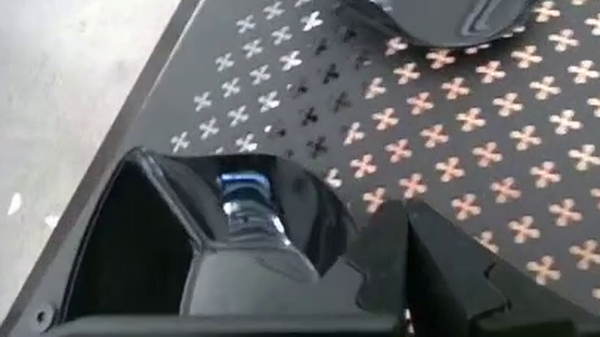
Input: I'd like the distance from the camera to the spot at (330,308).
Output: ~2.4 inches
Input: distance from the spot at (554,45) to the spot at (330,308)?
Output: ~4.3 inches
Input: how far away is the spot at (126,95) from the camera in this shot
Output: ~59.9 inches
